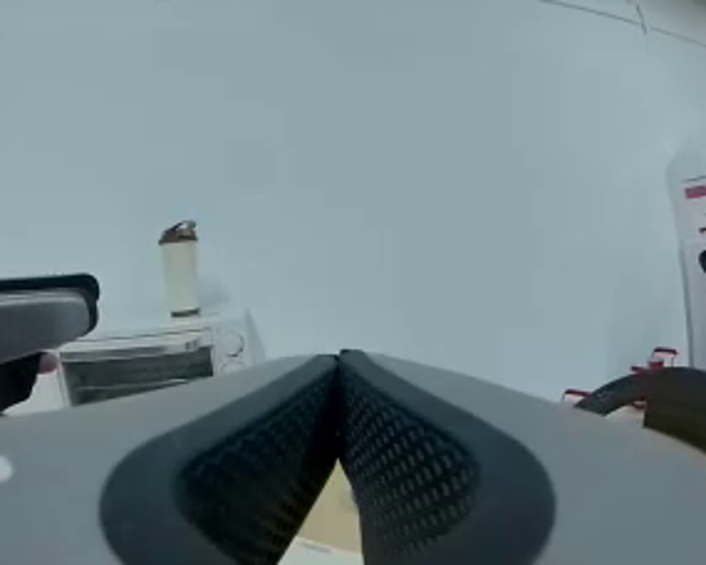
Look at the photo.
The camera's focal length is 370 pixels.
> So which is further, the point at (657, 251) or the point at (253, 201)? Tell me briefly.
the point at (657, 251)
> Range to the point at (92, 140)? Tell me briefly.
About 0.897 m from the camera.
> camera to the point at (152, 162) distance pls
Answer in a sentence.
The camera is 0.951 m from the point at (152, 162).
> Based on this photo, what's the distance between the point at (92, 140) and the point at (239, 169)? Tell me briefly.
Estimated: 0.449 m.
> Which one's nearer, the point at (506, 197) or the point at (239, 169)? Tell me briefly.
Going with the point at (239, 169).
